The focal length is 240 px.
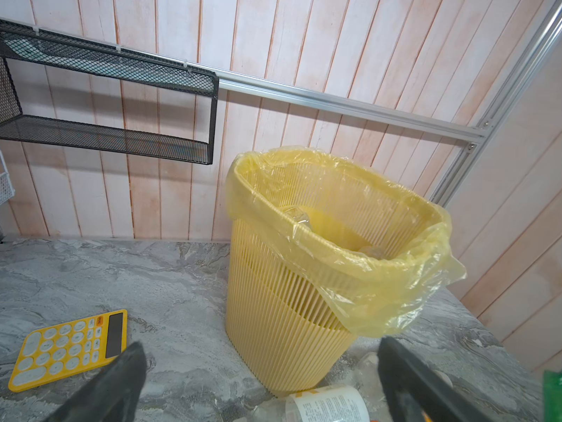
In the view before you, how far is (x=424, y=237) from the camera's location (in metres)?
0.26

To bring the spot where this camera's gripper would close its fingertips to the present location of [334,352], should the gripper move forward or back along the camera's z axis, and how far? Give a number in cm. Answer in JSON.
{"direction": "forward", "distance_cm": 19.5}

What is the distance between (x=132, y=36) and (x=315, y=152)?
37.9 centimetres

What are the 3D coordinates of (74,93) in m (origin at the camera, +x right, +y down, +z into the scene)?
(-0.387, -0.207, 0.417)

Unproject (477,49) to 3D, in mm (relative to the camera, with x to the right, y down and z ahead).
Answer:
(448, -345, 586)

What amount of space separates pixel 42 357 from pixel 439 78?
921 mm

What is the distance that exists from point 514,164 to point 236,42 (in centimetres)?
71.7

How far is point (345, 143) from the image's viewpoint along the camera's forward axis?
0.62m

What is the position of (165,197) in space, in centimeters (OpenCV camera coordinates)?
(-28.4, -2.9, 55.8)

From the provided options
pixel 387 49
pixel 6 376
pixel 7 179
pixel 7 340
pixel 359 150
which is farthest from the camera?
pixel 359 150

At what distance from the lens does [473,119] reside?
0.68 meters

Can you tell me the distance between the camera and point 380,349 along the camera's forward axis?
9.6 centimetres

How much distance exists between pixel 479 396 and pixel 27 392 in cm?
73.7

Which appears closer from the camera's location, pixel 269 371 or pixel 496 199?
pixel 269 371

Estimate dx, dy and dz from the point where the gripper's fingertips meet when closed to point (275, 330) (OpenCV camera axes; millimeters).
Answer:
(-1, 90, 204)

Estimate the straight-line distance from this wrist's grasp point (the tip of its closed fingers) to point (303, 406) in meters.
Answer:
0.29

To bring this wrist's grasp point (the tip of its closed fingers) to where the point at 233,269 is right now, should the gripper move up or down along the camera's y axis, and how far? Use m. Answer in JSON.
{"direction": "down", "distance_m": 0.028}

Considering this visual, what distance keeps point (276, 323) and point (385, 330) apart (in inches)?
4.86

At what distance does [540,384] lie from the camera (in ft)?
1.71

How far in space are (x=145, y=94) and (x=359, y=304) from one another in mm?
506

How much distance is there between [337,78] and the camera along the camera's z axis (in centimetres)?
54.0

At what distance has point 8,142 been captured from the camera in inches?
16.52

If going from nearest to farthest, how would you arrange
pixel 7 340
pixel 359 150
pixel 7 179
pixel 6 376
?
pixel 6 376 < pixel 7 340 < pixel 7 179 < pixel 359 150

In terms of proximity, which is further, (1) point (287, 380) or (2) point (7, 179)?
(2) point (7, 179)

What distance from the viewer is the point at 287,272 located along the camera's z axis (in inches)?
9.91

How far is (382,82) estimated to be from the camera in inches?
22.45

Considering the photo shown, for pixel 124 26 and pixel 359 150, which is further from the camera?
pixel 359 150
